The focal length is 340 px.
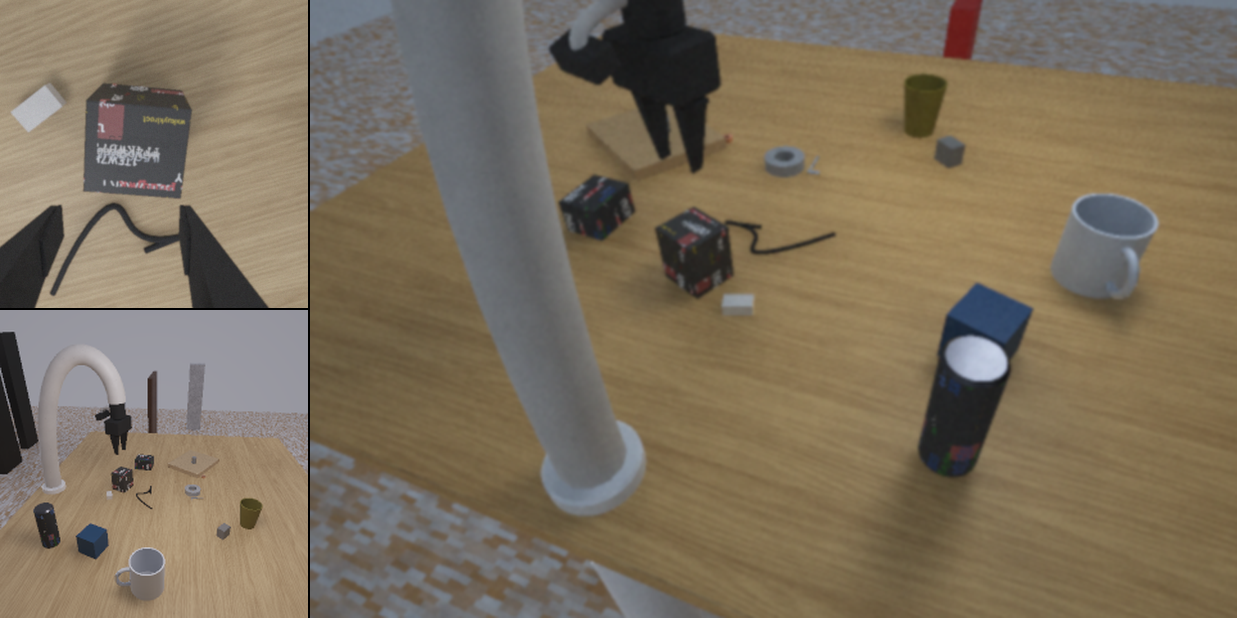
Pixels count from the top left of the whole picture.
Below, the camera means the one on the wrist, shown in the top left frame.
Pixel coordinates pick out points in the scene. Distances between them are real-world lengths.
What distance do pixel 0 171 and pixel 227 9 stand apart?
0.230 m

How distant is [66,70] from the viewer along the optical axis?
271mm

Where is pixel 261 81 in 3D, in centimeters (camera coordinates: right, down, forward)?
(8.7, -5.8, 27.5)

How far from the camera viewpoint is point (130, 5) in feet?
0.838

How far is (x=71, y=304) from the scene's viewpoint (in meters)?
0.347

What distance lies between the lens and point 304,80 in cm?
27.5

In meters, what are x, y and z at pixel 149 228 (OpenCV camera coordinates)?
(-0.004, 0.069, 0.319)

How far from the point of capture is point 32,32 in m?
0.262

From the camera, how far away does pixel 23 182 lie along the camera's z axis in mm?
303

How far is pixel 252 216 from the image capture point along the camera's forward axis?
316 millimetres

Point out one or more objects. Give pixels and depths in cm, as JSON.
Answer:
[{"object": "box", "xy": [136, 141], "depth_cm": 21.1}, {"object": "block", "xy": [39, 106], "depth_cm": 26.6}]

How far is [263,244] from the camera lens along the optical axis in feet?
1.069
